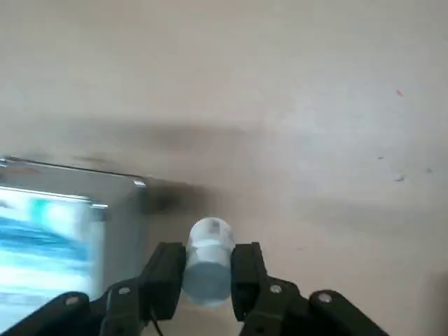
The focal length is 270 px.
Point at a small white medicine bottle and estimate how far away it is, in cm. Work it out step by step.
Pixel: (211, 237)
Endpoints: (186, 259), (230, 263)
Apparent size = √((230 − 186)² + (263 − 259)²) = 44 px
Actual size ≈ 2.1 cm
Depth = focal length × actual size / apparent size = 270 × 2.1 / 44 = 12.9 cm
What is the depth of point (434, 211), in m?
0.318
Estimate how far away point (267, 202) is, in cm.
32.3
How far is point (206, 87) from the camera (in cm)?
30.5
